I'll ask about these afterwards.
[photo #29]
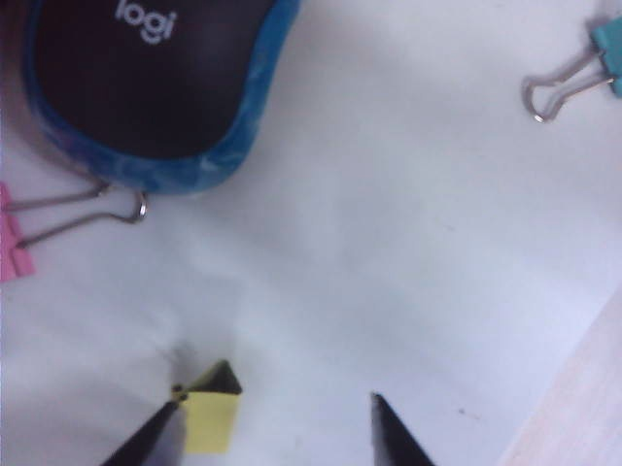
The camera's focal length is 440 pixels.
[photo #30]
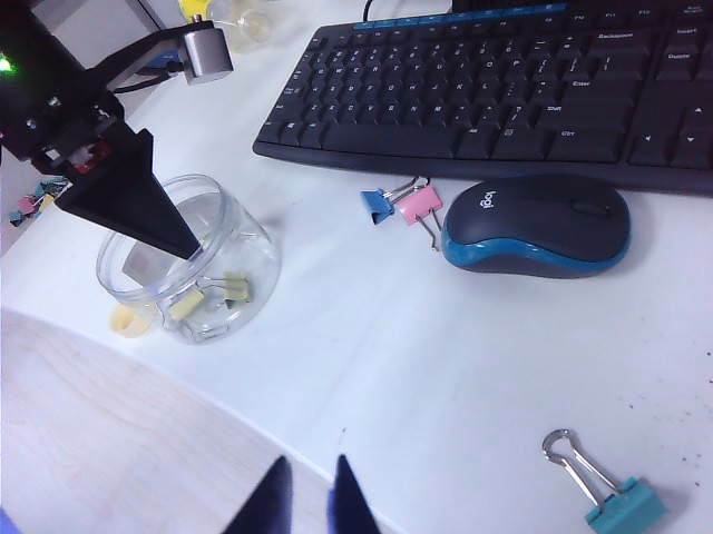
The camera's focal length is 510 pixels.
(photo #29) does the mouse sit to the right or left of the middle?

left

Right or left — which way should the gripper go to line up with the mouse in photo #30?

right

